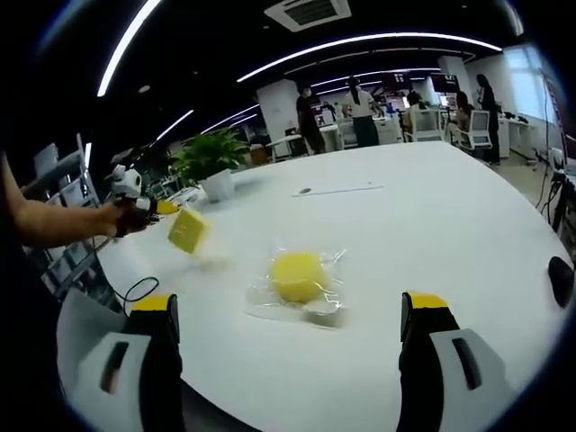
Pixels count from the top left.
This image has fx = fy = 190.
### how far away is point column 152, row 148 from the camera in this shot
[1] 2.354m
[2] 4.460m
[2] 4.460m

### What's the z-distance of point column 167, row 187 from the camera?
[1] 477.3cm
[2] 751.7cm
[1] 477.3cm

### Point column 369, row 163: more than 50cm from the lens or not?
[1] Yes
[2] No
[1] Yes

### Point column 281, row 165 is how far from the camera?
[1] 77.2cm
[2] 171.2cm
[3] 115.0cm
[3] 115.0cm

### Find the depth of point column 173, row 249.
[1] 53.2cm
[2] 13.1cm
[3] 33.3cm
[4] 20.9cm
[1] 53.2cm

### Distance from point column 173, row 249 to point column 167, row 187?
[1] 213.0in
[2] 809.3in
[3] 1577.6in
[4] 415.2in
[1] 213.0in

